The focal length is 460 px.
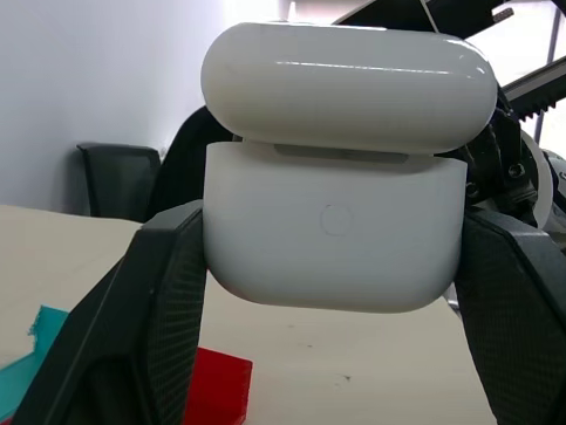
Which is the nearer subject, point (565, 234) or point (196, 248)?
point (196, 248)

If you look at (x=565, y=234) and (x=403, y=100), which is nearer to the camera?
(x=403, y=100)

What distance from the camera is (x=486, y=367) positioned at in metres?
0.08

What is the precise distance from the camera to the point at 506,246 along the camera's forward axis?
72 mm

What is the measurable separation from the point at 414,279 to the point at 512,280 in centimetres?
1.8

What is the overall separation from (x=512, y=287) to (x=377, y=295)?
23 mm

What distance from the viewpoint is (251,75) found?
0.07m

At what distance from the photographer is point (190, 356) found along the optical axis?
0.08 m

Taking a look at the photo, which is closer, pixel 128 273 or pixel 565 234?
pixel 128 273

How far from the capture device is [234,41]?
7.4cm

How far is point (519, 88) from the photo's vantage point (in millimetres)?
162

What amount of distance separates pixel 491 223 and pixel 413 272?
0.02m

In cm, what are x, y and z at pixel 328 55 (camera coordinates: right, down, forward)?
(0.7, -2.5, 7.3)

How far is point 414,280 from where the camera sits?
0.272 ft

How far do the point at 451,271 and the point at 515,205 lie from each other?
0.335 feet

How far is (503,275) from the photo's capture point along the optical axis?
0.07 m

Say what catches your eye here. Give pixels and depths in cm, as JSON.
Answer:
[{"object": "white case", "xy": [335, 212], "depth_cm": 8.5}]

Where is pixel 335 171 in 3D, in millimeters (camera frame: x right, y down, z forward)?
(10, -8, 85)
